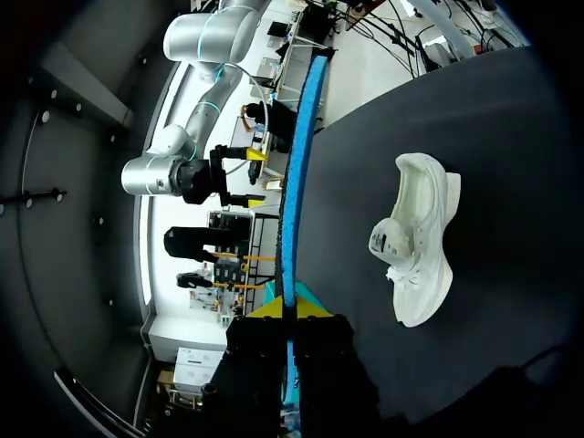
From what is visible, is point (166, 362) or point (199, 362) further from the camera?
point (166, 362)

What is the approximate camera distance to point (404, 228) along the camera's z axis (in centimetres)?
27.2

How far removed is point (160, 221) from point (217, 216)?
1.175 meters

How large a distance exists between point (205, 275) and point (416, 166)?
3432mm

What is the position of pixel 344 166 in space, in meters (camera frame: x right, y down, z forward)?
(0.177, -0.187, 0.597)

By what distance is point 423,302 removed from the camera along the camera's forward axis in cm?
22.8

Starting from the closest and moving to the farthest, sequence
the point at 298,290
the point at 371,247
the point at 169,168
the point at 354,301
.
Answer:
the point at 371,247, the point at 169,168, the point at 354,301, the point at 298,290

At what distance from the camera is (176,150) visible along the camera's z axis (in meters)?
0.407

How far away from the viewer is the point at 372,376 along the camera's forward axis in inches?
12.77

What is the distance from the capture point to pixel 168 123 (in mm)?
2520

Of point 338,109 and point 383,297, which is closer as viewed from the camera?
point 383,297

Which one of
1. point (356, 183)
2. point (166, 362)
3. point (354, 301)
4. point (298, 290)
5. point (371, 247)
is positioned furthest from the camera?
point (166, 362)

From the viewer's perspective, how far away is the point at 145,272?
2469 mm

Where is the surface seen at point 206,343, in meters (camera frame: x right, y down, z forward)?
(-1.470, 2.106, 2.678)

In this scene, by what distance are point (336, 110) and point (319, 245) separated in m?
2.292

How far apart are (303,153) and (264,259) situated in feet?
7.827

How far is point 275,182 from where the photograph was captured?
2795mm

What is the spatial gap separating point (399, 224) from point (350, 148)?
1.313 feet

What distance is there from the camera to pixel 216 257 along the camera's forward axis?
2.077 meters

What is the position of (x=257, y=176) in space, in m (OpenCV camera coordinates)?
(-0.468, -0.674, 2.683)

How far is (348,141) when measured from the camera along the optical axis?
58.3 cm

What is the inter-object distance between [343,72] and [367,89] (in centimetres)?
84.9

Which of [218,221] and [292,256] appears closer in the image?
[292,256]
